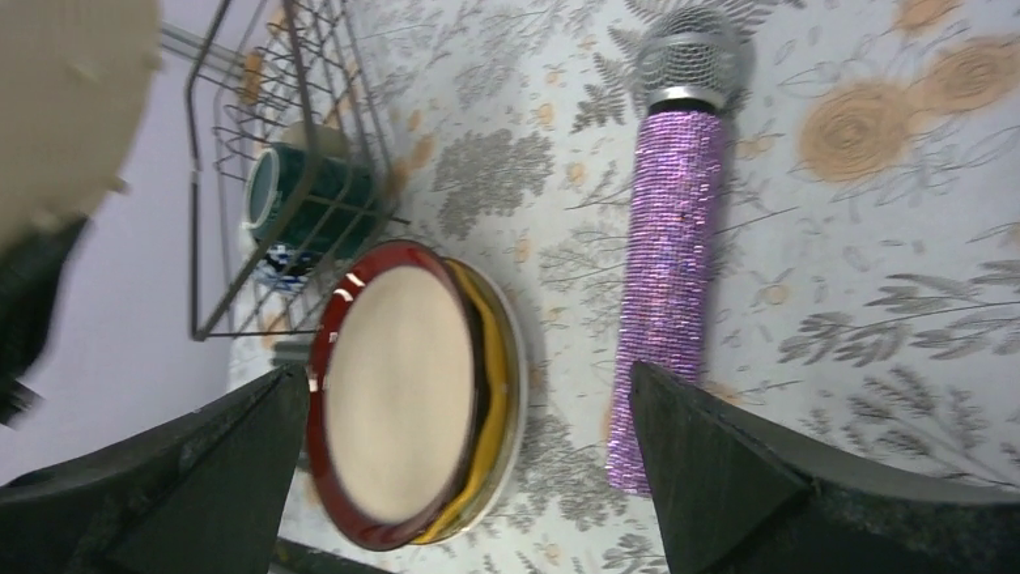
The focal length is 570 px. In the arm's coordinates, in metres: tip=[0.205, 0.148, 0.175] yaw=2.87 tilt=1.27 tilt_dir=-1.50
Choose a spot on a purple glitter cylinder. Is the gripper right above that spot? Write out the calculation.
Purple glitter cylinder: at (683, 137)
Going straight down, the gripper lands at: (746, 406)
Offset right in the picture ≈ 0.002 m
Offset up in the picture ≈ 0.122 m
Picture right, in the arm's axes = (cos(yaw), sin(yaw)) = (cos(2.87), sin(2.87)) = (-0.963, 0.268)
Picture up, in the arm's axes = (-sin(yaw), cos(yaw)) = (-0.268, -0.963)
Move = offset right * picture right + offset up * picture up = 0.002 * (-0.963, 0.268) + 0.122 * (-0.268, -0.963) = (-0.035, -0.117) m
New position = tip + move = (0.205, 0.148) + (-0.035, -0.117) = (0.170, 0.031) m
Distance to move = sqrt((-0.035)^2 + (-0.117)^2) = 0.122 m
Lined up (within 0.02 m)? 0.122 >= 0.02, so no
